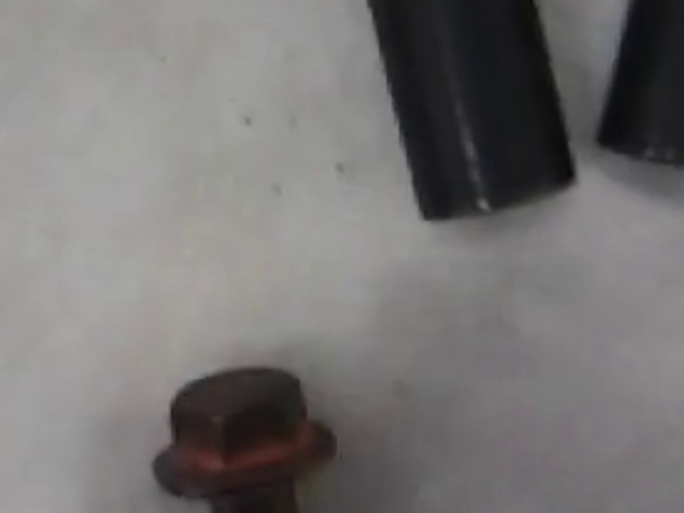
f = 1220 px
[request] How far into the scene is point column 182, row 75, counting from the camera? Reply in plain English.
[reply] Point column 182, row 75 lies at roughly 5.6in from the camera.
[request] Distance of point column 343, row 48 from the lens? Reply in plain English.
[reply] The z-distance from the camera to point column 343, row 48 is 5.6in.
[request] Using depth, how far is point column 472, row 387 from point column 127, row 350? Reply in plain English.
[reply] The segment joining point column 472, row 387 and point column 127, row 350 has a length of 1.6in.
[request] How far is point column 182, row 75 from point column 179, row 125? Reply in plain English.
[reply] From point column 182, row 75 to point column 179, row 125 it is 0.2in.
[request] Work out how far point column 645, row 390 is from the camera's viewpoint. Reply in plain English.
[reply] Point column 645, row 390 sits 5.7in from the camera.
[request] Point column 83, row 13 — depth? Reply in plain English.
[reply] In this image, the depth of point column 83, row 13 is roughly 5.6in.
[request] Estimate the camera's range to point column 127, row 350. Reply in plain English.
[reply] Seen from the camera, point column 127, row 350 lies at a depth of 5.7in.
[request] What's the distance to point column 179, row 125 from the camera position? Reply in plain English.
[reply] In camera coordinates, point column 179, row 125 has a depth of 5.6in.
